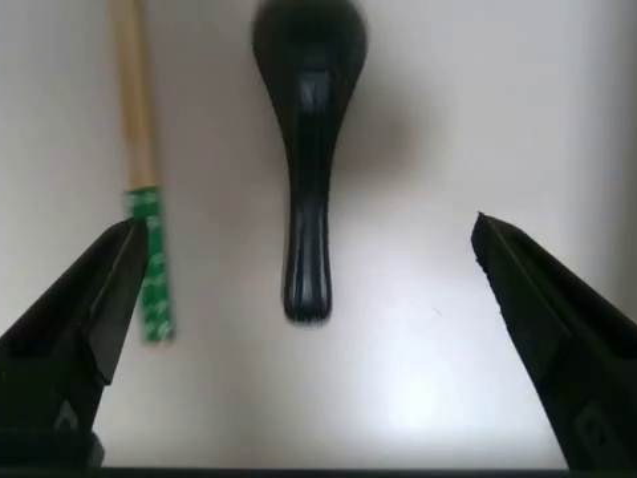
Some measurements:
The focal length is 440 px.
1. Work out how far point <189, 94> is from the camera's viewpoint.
19.1 centimetres
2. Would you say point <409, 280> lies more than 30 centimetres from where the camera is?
no
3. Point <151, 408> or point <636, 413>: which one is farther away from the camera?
point <151, 408>
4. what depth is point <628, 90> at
19.3 centimetres
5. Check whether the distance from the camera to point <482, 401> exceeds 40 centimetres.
no
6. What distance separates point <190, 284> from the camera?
20.6 centimetres
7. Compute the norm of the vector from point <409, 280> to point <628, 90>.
12.2 centimetres
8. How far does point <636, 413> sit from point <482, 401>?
16.5 centimetres
